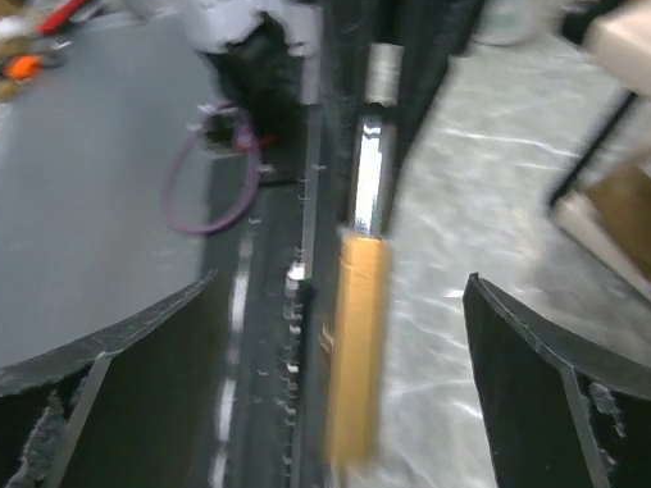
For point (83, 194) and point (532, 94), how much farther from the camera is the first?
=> 12.4 cm
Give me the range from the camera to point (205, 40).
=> 49.2 cm
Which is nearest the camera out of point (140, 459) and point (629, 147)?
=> point (140, 459)
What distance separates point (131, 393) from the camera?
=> 9.6 cm
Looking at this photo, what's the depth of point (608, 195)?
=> 41.3 cm
